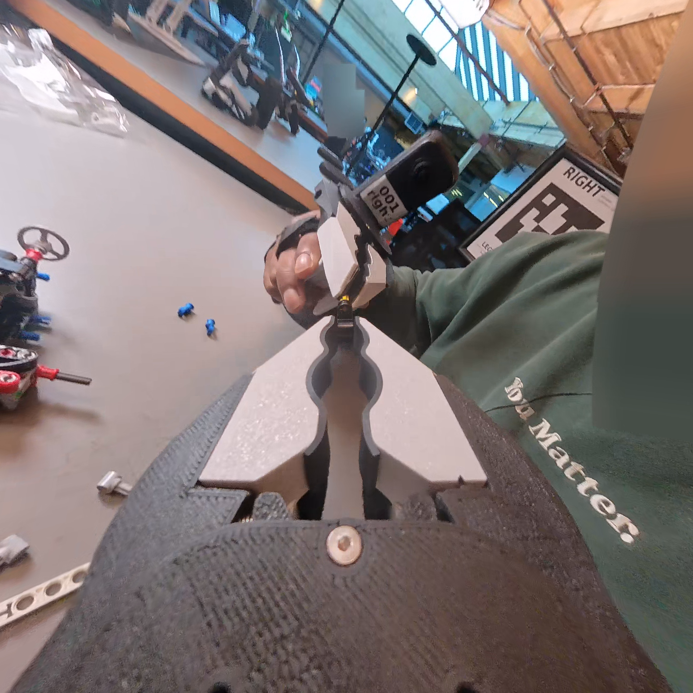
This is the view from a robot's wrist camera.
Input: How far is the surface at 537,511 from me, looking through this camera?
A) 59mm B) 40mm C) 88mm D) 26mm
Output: A)
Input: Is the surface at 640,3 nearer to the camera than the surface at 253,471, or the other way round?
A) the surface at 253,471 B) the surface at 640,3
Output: A)
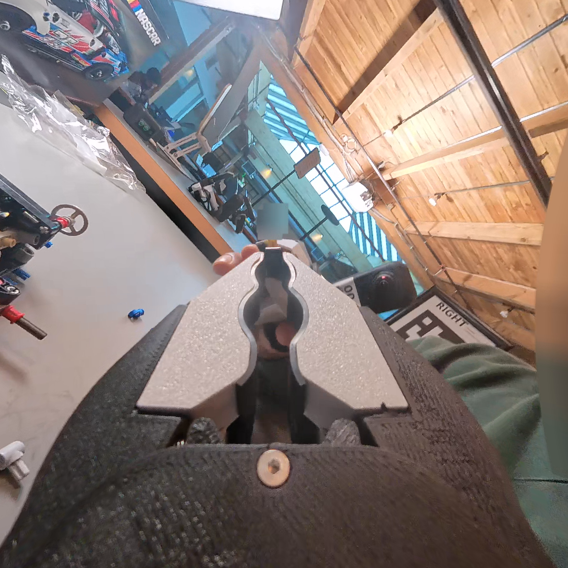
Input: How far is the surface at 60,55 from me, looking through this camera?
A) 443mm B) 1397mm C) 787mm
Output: A)
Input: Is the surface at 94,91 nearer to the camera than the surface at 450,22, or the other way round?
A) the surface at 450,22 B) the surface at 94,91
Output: B)
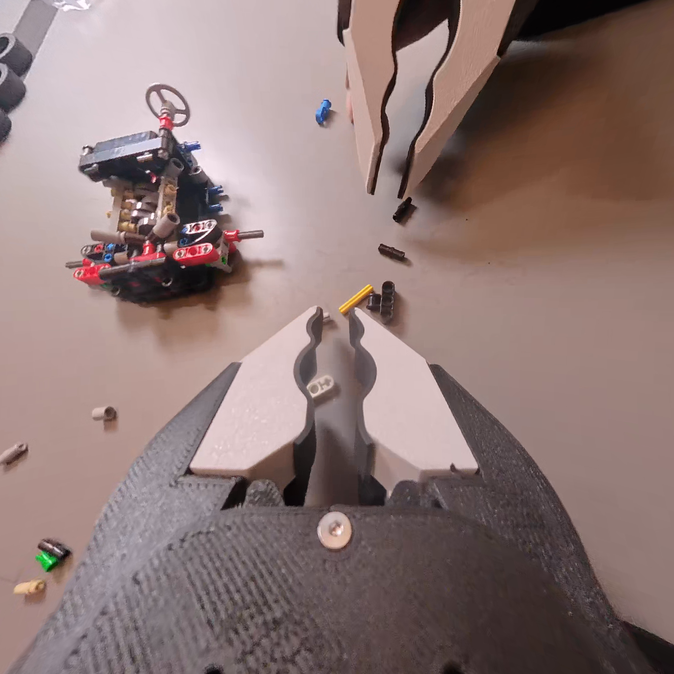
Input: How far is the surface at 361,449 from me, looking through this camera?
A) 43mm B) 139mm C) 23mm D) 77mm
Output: D)
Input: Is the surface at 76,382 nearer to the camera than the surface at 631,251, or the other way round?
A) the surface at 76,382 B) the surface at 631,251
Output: B)
